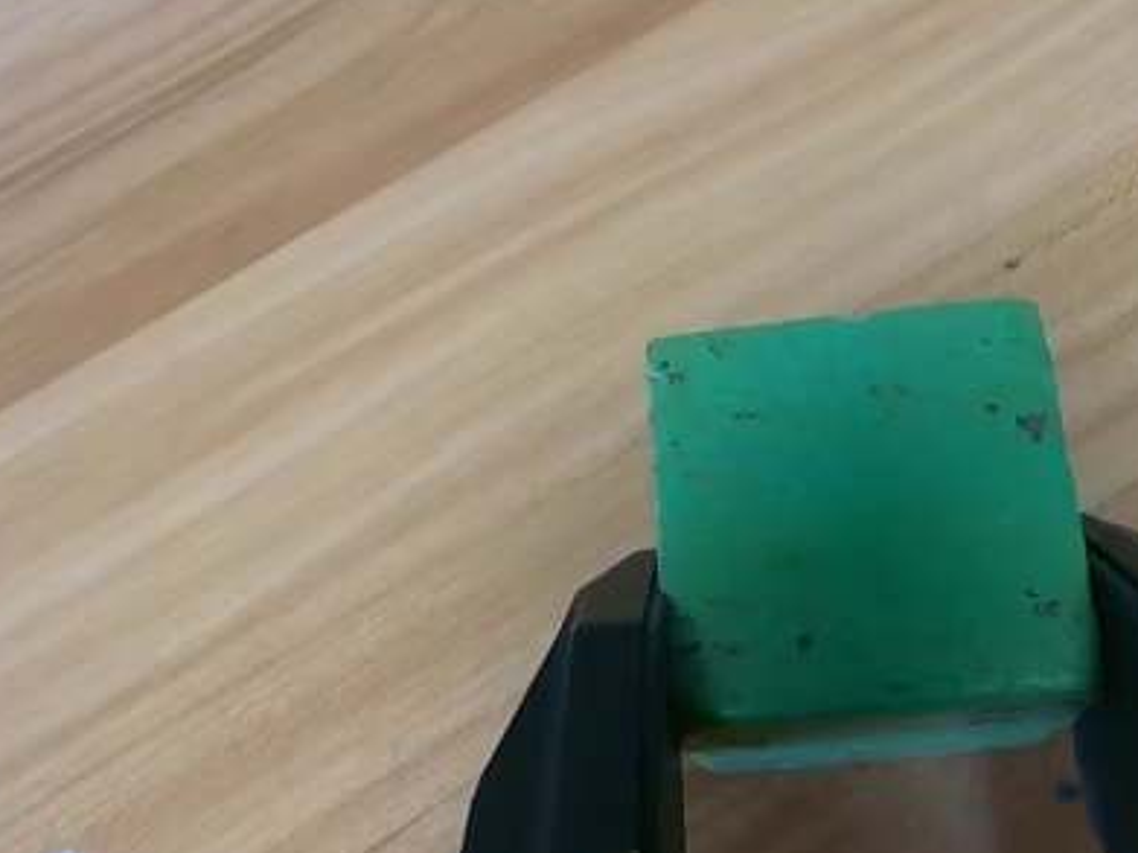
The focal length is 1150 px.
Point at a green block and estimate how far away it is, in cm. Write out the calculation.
Location: (865, 528)
Edges: (659, 562), (1078, 514)
Apparent size = sqrt((1078 - 659)**2 + (562 - 514)**2) = 422 px
Actual size ~ 3.9 cm
Distance = focal length * actual size / apparent size = 1150 * 3.9 / 422 = 10.6 cm
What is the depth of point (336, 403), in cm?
16.2
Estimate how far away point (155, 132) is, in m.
0.181
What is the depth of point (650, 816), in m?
0.084
